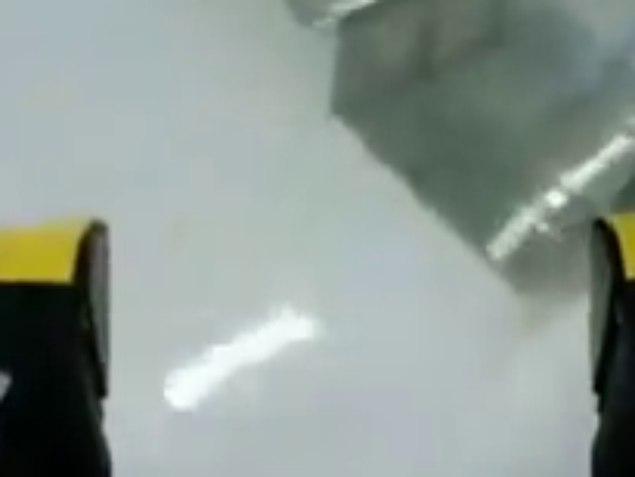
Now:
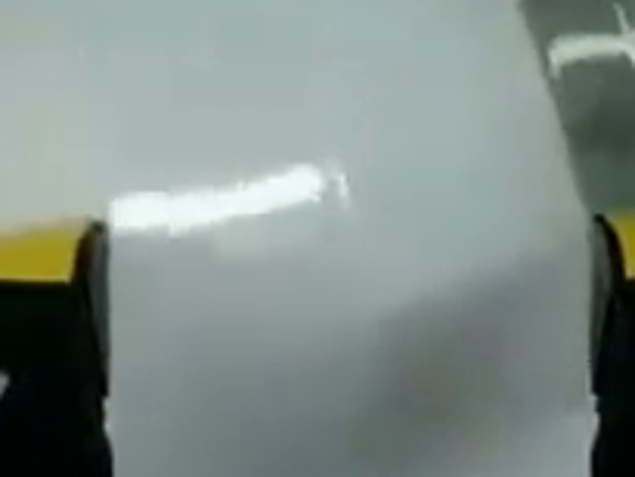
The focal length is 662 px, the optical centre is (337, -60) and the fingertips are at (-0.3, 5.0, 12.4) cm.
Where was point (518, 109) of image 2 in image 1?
[377, 194]
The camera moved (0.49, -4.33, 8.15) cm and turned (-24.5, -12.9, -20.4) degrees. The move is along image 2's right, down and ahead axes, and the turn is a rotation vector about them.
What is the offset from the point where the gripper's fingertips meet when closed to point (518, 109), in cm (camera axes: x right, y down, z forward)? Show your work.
Same point in image 1: (377, 194)
Lens distortion: noticeable, but triangulation still works here
Without the rotation = (377, 194) rotated by (24.5, 12.9, 20.4) degrees = (483, -69)
Parallax in y = -69 − 109 = -178 px
Pixels from centre = -69 − (-60) = -9 px
Depth = (focal length × move down − pixels from centre × move ahead) / parallax = (662 × (-4.33) − (-9) × 8.15) / (-178) = (-2866.46 − (-73.35)) / (-178) = -2793.11 / (-178) = 15.7 cm
Right of the camera ≈ 4.5 cm
Down from the camera ≈ 4.2 cm
From the fingertips = (right, down, depth) − fingertips = (4.5, 4.2, 15.7) − (-0.3, 5.0, 12.4) = (4.8, -0.8, 3.3) cm
Would closing now pinch that exact spot? no
